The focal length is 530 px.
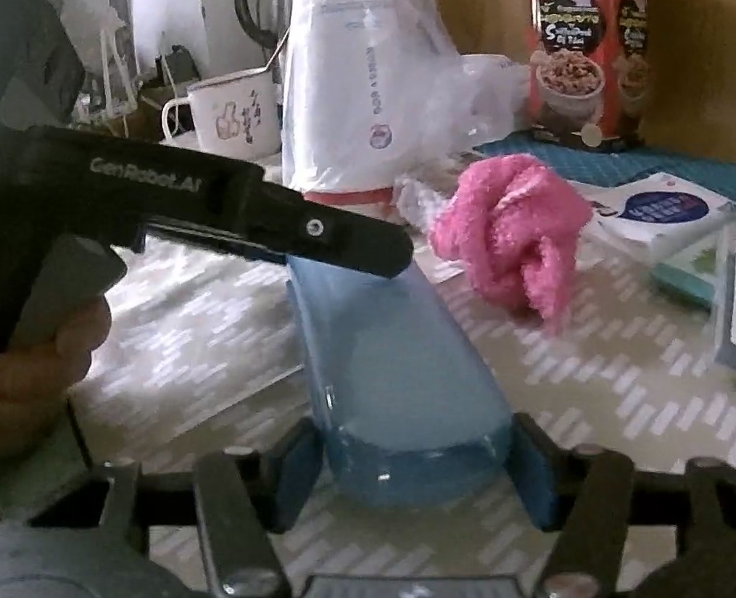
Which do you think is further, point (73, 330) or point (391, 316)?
point (73, 330)

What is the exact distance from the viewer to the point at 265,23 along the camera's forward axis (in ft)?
2.047

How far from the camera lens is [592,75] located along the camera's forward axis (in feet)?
1.266

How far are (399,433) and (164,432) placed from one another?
112mm

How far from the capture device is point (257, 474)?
3.66 inches

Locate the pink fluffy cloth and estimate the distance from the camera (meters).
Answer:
[515, 228], 0.196 meters

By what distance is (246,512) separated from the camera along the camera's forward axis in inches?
2.87

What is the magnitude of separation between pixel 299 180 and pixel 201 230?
167 mm

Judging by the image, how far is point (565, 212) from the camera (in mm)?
197

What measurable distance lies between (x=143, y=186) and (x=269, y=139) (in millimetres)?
383

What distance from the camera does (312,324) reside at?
146 mm

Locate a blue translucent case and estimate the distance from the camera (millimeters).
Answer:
(397,362), 128 millimeters

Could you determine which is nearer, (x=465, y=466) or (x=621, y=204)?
(x=465, y=466)

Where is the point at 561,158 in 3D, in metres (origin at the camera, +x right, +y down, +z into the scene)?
(0.147, -0.109, 0.387)

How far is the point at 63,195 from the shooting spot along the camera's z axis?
135 mm

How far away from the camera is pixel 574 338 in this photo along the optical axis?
0.191 meters

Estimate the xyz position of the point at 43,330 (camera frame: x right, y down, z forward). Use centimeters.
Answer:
(-12.0, 1.2, 17.3)

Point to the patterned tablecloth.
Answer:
(679, 458)

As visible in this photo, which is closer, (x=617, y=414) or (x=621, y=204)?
(x=617, y=414)

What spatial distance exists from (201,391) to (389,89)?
18.0cm
